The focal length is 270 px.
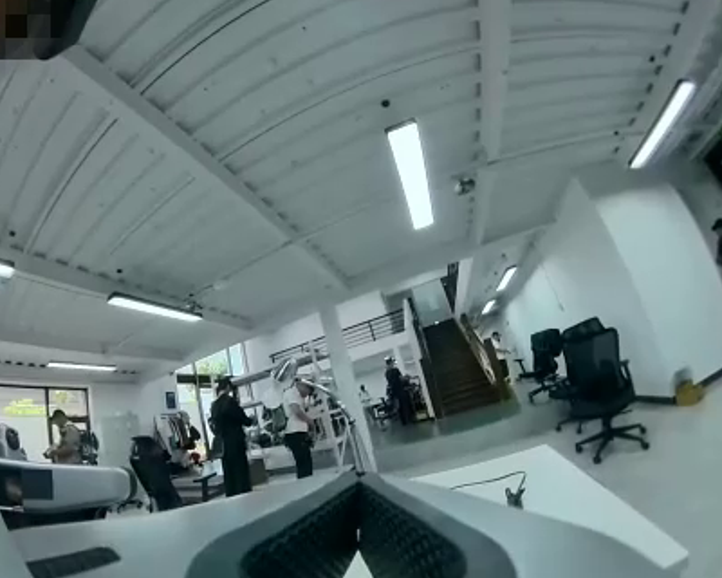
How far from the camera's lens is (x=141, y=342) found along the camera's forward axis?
3942 millimetres

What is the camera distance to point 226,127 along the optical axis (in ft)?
5.488

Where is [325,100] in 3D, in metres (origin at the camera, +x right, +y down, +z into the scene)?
(-0.231, -1.290, 1.724)

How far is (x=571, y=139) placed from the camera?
2.368 m

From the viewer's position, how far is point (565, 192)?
3045mm

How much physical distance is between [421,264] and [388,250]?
22.06 inches

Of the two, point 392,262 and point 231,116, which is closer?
point 231,116

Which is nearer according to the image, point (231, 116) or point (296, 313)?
point (231, 116)

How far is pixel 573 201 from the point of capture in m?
2.961

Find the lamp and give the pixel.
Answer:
(302, 378)

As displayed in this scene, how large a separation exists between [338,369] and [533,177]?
356.4 cm

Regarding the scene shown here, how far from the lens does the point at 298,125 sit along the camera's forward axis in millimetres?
1845

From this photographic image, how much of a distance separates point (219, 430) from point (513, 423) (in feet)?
12.392

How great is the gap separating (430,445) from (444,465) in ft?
1.394

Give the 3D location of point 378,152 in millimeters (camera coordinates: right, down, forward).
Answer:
(142, -1151, 2246)

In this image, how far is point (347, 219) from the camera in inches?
115.96

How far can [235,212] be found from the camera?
2395 mm
